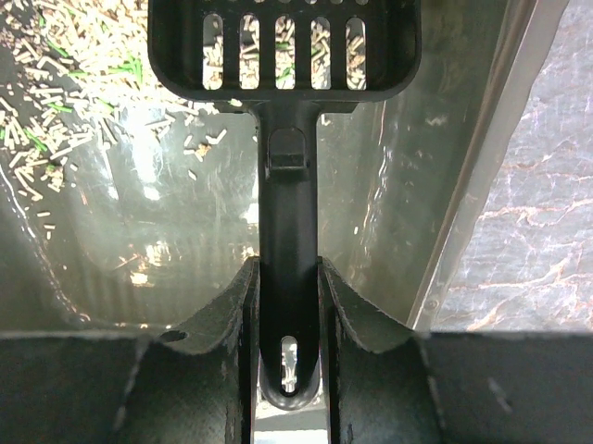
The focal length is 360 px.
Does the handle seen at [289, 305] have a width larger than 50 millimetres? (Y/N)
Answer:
N
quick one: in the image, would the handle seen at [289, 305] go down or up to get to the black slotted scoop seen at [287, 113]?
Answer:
up
